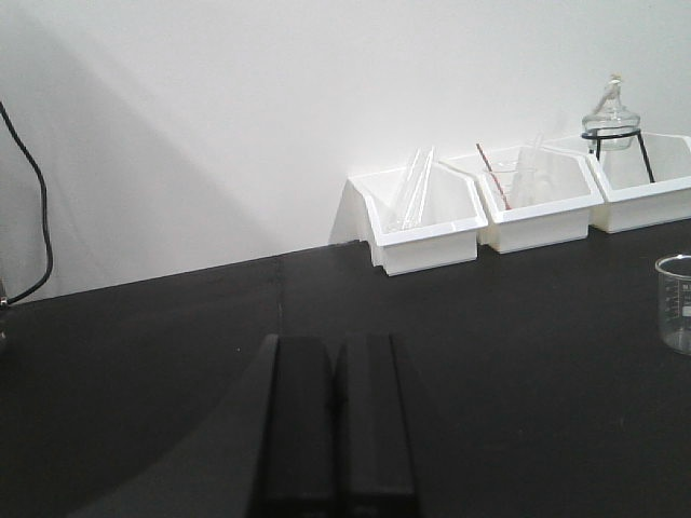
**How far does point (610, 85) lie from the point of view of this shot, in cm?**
Close to 79.9 cm.

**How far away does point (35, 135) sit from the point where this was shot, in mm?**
About 846 mm.

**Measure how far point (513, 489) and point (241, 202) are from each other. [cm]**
Around 66.7 cm, point to point.

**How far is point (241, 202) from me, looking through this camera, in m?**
Close to 0.912 m.

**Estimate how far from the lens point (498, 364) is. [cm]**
Roughly 48.9 cm from the viewpoint.

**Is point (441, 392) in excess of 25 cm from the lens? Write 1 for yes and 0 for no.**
1

